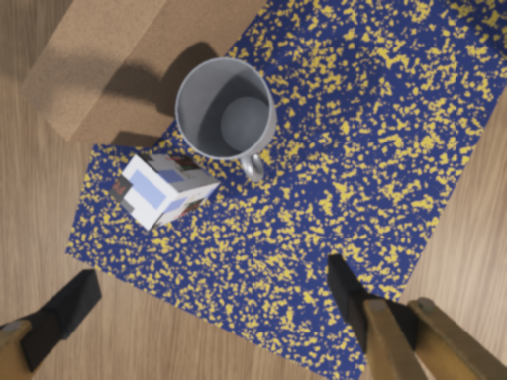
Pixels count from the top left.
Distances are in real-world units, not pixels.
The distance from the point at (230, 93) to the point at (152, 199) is 6.1 in.
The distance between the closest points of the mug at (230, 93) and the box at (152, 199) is 1.4 in.
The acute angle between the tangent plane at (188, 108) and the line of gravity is 1 deg.
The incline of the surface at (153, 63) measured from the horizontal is 90 deg.
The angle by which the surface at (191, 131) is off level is 89 deg.
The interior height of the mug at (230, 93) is 4.1 in.
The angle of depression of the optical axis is 78 deg.
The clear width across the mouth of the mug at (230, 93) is 3.3 in.
